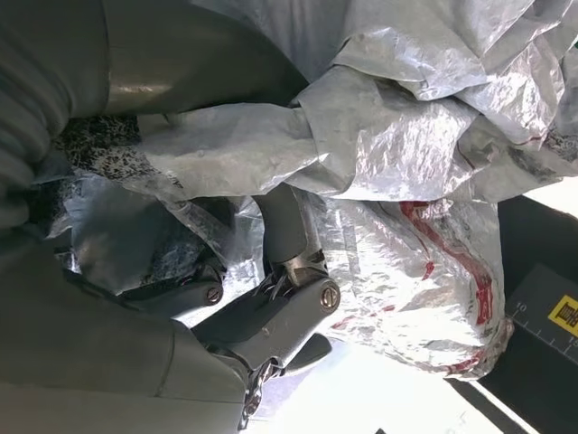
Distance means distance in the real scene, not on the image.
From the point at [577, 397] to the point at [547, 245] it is 10.5cm.
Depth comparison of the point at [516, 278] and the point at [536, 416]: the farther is the point at [516, 278].
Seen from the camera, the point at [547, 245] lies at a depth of 28.2cm.
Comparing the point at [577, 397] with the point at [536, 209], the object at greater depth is the point at [536, 209].
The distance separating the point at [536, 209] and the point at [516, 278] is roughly 5.8cm.
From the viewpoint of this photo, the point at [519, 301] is 27.7cm away.
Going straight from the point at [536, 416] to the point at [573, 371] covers 3.8cm.
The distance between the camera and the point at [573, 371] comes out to 24.3cm.
